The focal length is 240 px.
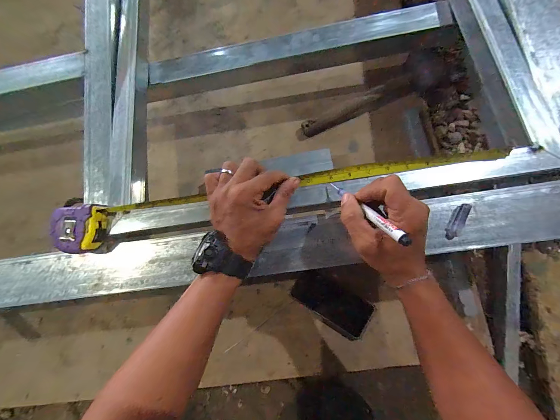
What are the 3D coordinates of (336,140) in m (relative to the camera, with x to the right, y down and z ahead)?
(0.128, -0.160, 0.557)

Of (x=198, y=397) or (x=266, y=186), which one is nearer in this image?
(x=266, y=186)

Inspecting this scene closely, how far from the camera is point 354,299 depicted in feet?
1.613

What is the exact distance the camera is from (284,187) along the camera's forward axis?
31.8 centimetres

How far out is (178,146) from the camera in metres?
0.585

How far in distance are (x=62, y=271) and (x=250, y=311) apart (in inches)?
13.07

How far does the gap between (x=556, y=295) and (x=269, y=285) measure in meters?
0.545

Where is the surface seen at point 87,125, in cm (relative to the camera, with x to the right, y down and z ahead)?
(-32.2, -14.1, 40.7)

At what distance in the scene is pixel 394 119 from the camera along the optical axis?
542 mm

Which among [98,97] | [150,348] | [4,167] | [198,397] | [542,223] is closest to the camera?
[150,348]

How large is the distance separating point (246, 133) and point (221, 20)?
33.3cm

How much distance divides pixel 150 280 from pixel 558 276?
2.376ft

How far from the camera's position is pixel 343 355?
18.96 inches

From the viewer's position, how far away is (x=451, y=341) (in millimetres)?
264

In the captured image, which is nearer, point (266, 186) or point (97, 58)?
point (266, 186)

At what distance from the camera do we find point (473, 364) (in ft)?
0.836

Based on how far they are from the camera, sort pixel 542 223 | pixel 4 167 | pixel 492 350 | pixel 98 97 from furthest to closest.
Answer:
pixel 4 167 > pixel 492 350 > pixel 98 97 > pixel 542 223

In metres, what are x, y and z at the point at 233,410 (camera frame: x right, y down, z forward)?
(-0.101, 0.440, 0.533)

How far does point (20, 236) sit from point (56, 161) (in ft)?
0.705

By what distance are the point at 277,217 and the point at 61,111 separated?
0.755 m

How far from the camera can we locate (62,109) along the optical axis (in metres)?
0.668

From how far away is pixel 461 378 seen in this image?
0.261 metres

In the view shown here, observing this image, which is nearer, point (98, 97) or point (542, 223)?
point (542, 223)
